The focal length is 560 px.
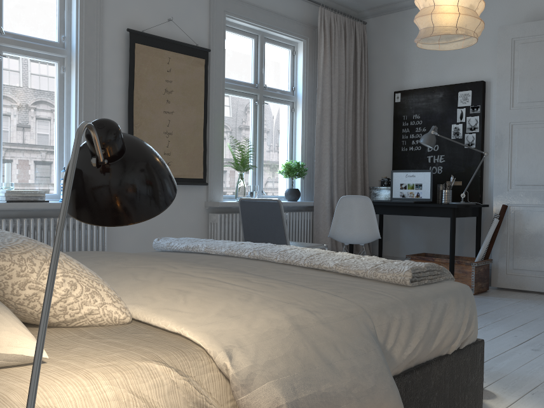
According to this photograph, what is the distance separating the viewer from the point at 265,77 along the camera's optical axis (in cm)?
543

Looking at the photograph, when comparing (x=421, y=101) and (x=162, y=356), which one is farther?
(x=421, y=101)

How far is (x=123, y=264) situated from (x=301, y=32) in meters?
4.33

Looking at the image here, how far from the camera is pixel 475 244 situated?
5345 mm

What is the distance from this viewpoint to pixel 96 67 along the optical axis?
13.0ft

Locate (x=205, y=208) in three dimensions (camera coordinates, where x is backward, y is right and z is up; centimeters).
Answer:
(-476, -56, -4)

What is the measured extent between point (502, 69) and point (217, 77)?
2.52 m

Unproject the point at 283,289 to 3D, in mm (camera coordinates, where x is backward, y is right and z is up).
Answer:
(-1592, 33, -242)

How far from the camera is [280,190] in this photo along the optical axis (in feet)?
18.4

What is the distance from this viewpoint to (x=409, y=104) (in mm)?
5748

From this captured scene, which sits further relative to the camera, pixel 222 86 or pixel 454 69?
pixel 454 69

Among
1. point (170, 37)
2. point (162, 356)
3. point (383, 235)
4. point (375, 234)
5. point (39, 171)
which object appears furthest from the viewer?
point (383, 235)

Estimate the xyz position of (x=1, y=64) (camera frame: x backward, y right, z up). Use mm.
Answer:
(-3624, -1736, 896)

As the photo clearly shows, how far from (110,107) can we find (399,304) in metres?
3.03

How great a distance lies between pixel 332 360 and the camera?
1.33 meters

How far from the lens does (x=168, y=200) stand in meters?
0.76

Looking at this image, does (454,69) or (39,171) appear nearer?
(39,171)

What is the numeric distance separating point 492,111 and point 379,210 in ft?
4.57

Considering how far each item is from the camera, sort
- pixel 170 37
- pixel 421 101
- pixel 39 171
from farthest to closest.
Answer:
pixel 421 101
pixel 170 37
pixel 39 171

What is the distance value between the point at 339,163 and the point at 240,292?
170 inches

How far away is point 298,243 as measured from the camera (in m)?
4.27

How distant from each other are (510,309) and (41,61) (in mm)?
3776

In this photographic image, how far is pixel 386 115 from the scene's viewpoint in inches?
236
